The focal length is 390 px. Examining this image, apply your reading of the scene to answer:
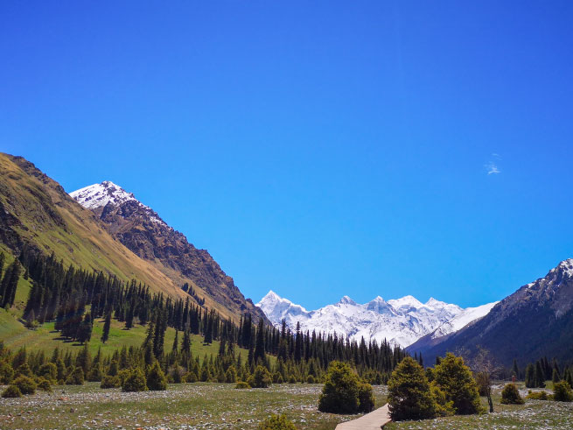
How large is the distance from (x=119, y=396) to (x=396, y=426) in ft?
134

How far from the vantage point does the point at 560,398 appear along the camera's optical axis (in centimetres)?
6506

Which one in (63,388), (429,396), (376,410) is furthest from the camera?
(63,388)

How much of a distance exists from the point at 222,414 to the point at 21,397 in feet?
104

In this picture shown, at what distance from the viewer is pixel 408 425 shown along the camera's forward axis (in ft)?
106

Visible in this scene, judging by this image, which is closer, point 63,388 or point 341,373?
point 341,373

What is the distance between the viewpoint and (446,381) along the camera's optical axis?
43.6m

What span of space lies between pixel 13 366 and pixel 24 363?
7503 mm

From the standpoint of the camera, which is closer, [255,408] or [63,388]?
[255,408]

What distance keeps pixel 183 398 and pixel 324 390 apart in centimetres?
2176

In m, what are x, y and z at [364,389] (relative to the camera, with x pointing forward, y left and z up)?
(44.45, -8.82, -19.90)

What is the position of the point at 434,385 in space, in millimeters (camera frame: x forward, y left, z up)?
(43149, -16230, -18871)

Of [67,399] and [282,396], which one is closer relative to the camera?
[67,399]

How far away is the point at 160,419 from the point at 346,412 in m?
19.7

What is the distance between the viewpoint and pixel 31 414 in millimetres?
33560

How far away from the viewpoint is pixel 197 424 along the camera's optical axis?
31.3 meters

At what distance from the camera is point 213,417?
35350mm

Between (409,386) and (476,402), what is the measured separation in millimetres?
10545

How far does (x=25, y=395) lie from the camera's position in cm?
5352

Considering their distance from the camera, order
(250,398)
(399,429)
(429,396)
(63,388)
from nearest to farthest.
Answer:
(399,429)
(429,396)
(250,398)
(63,388)

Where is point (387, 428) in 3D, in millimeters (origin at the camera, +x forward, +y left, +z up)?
(30379, -7862, -16650)

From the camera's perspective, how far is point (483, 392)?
2890 inches

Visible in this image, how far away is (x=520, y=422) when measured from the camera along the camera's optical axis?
110 feet
